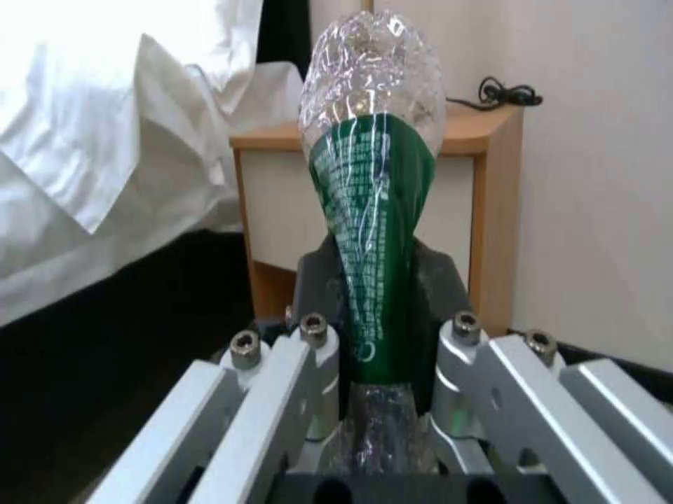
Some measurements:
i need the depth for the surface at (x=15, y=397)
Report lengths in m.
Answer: Roughly 0.466 m.
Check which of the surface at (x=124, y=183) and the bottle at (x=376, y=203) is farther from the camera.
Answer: The surface at (x=124, y=183).
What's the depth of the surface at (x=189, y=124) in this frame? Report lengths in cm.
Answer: Roughly 44.0 cm.
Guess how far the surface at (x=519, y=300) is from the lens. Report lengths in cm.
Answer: Roughly 76.1 cm.
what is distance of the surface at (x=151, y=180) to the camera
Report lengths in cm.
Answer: Roughly 42.0 cm.
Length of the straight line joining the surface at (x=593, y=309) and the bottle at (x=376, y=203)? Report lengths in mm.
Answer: Roughly 776 mm.
